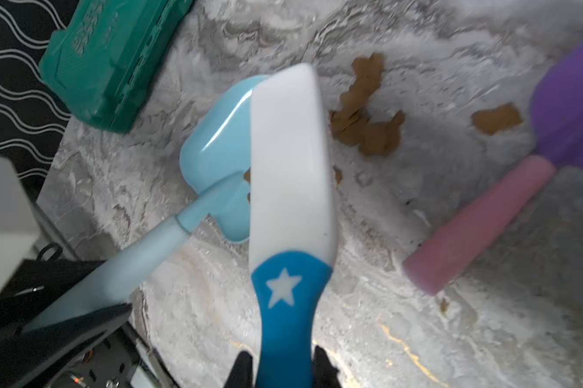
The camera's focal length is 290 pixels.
[request] Which way should I slide the picture under the crop box to centre the purple trowel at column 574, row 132, right or left?
1: right 2: left
[reply] 2: left
[request] If the photo is revealed on screen with an upward wipe, which of the pink handle or the purple trowel shows up first?
1: the purple trowel 2: the pink handle
[reply] 2: the pink handle
[request] Which direction would be a mistaken instruction for sliding from the pink handle over to the purple trowel in this image, right or left?
1: right 2: left
[reply] 2: left
[request] Which side of the image is free of the pink handle, right or left?
1: left 2: right
[reply] 1: left
